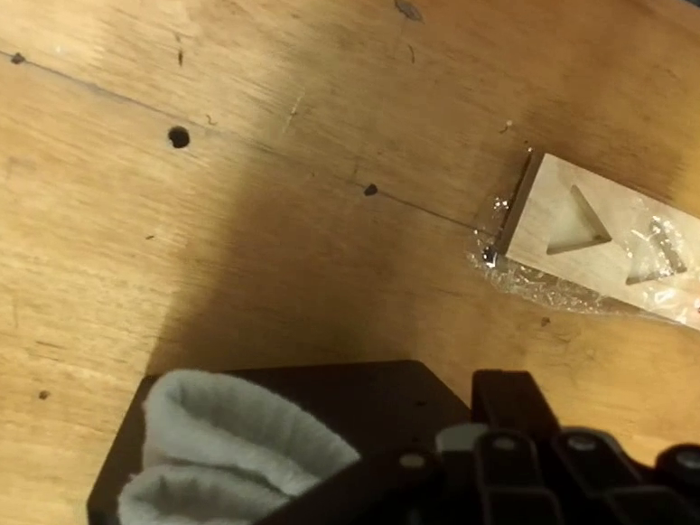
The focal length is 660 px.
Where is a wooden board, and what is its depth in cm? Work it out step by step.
Location: (593, 233)
Edges: (657, 315), (698, 218)
Size in pixels = √((698 − 657)² + (315 − 218)²) = 105 px
Real size ≈ 5.3 cm
Depth = focal length × real size / size in pixels = 660 × 5.3 / 105 = 33.3 cm
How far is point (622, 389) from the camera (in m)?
0.374
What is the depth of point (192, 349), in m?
0.316
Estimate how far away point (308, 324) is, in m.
0.327
